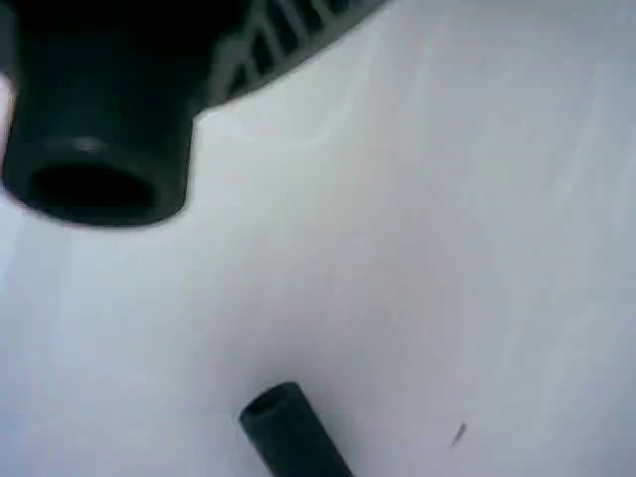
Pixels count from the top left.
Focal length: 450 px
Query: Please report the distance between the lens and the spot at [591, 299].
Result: The distance from the camera to the spot at [591, 299] comes out to 272 millimetres.
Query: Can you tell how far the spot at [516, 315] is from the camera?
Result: The z-distance from the camera to the spot at [516, 315] is 270 millimetres.
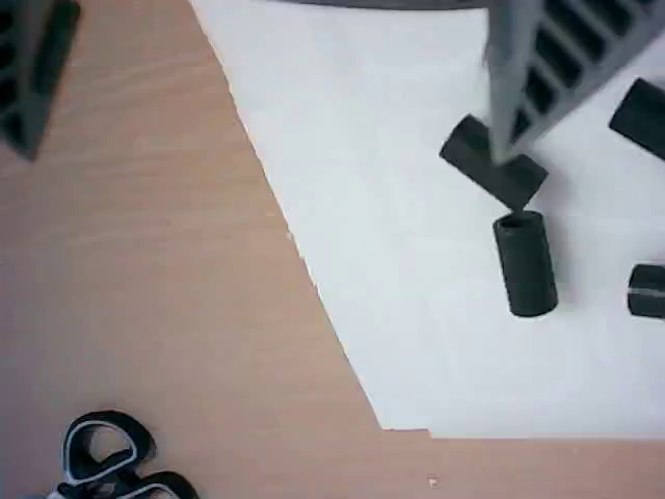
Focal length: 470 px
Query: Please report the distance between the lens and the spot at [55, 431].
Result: The distance from the camera to the spot at [55, 431] comes out to 242 millimetres.
